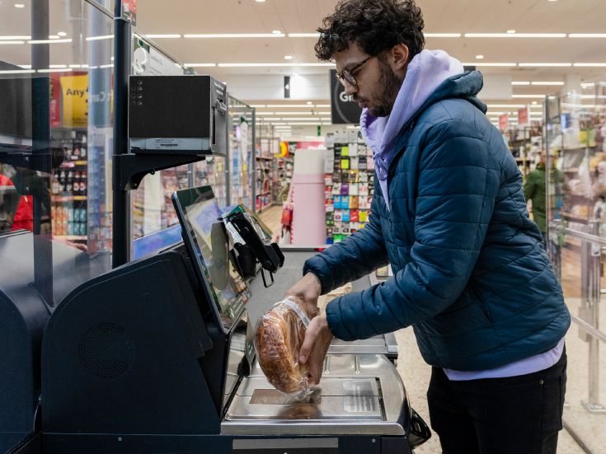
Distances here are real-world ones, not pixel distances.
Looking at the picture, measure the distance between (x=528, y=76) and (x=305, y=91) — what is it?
580 centimetres

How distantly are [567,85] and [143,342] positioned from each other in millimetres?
17072

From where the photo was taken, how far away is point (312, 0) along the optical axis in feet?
29.4

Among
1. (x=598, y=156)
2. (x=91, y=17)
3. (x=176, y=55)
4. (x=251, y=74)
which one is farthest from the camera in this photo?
(x=251, y=74)

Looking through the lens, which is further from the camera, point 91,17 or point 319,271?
point 91,17

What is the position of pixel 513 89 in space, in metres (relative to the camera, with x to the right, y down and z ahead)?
(6.24, -4.09, 18.44)

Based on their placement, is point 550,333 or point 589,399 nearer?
point 550,333

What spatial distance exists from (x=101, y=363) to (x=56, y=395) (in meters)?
0.11

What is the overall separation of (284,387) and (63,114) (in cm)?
133

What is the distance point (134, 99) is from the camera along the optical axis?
1610 mm

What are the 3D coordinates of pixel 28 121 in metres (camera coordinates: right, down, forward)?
(-0.77, -0.30, 1.69)

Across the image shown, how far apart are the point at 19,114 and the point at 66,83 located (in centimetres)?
45

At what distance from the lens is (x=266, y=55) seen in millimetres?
13362

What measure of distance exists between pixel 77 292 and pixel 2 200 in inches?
27.1

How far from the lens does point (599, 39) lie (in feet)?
38.4

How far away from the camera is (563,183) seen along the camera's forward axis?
14.3ft

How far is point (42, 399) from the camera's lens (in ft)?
4.14

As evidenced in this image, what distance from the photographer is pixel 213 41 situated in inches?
465

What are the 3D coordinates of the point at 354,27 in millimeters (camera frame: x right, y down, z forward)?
(109, -418, 1289)

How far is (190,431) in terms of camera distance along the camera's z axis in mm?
1262

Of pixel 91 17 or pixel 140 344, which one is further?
pixel 91 17

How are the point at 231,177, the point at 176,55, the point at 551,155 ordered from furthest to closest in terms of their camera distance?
the point at 176,55
the point at 231,177
the point at 551,155

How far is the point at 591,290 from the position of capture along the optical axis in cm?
397
